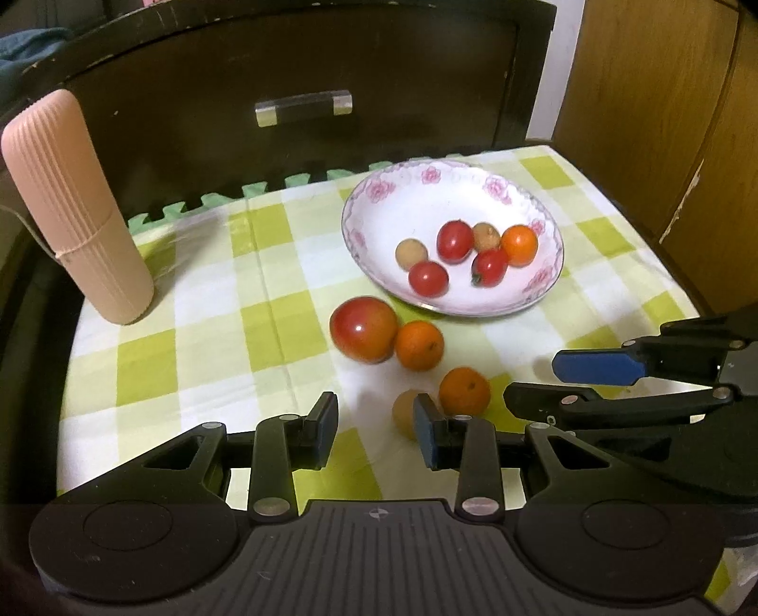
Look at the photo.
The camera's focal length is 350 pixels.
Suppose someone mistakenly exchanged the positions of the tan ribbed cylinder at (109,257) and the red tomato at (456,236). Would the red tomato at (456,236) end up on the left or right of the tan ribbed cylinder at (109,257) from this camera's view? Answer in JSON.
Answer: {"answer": "left"}
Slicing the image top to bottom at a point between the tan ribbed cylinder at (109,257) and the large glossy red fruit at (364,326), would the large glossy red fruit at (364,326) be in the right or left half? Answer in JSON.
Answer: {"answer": "right"}
